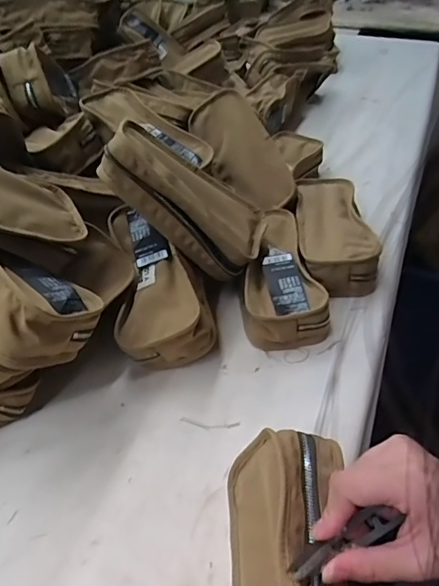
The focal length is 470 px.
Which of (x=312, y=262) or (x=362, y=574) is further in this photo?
(x=312, y=262)

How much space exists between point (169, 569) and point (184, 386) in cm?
15.8

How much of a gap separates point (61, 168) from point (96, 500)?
38.2 cm

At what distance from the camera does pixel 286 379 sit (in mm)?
464

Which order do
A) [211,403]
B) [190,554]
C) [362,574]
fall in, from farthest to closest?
1. [211,403]
2. [190,554]
3. [362,574]

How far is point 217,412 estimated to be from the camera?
439 millimetres

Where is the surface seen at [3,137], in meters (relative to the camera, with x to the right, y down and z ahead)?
(-0.230, -0.165, 0.493)

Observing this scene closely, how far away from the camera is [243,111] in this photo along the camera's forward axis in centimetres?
61.8

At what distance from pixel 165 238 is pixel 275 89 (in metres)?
0.50

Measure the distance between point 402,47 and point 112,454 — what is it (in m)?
1.34

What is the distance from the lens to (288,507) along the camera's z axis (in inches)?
11.85

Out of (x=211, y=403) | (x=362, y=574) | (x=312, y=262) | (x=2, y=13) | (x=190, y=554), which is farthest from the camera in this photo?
(x=2, y=13)

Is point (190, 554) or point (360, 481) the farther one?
point (190, 554)

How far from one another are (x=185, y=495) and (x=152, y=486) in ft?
0.09

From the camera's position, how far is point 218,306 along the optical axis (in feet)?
1.75

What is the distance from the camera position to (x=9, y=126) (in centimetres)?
48.5

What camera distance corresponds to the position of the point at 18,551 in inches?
13.96

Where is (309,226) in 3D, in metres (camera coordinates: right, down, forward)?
(0.107, -0.079, 0.563)

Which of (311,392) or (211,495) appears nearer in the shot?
(211,495)

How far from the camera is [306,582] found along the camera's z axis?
27.9cm

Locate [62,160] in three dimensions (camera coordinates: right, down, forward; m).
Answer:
(-0.191, -0.162, 0.567)

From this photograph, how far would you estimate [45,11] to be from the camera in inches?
34.00

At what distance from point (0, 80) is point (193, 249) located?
35.1cm
